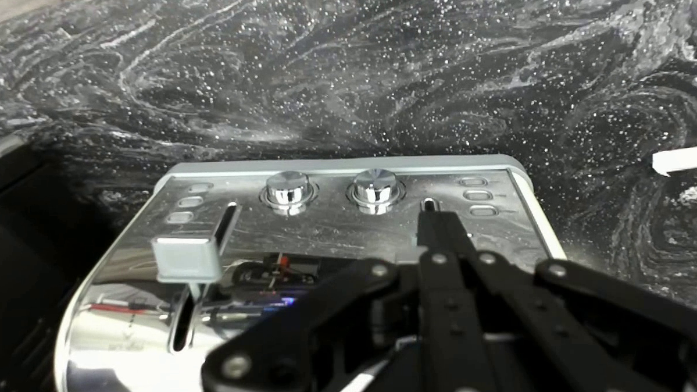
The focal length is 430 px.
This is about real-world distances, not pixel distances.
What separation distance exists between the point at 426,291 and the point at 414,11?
218mm

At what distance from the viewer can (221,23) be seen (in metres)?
0.281

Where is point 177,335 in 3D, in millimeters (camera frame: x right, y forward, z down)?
(-82, 207, 67)

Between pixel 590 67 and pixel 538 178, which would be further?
pixel 538 178

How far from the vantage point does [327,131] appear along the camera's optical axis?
0.314 m

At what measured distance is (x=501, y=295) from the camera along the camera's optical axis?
10.3 cm

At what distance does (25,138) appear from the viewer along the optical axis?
33.3cm

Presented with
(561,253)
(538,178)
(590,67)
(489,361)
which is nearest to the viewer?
(489,361)

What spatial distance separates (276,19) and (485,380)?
0.855 feet

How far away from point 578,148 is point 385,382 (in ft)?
0.931

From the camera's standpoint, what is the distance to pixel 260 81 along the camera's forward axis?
0.299 m

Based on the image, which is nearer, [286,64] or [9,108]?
[286,64]

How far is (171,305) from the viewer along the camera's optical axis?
0.212 metres

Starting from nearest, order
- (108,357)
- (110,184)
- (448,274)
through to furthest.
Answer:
(448,274)
(108,357)
(110,184)

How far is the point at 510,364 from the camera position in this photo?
88 millimetres

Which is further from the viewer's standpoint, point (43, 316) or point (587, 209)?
point (587, 209)

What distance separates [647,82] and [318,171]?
0.755ft

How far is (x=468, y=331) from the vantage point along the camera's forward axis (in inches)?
3.50

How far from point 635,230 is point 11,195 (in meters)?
0.455

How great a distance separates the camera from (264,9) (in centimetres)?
27.5

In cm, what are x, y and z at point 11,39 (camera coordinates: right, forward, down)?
(-23.0, 29.6, -10.7)

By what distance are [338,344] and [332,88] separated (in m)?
0.223

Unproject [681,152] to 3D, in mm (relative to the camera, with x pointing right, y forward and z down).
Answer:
(237, 297, -31)
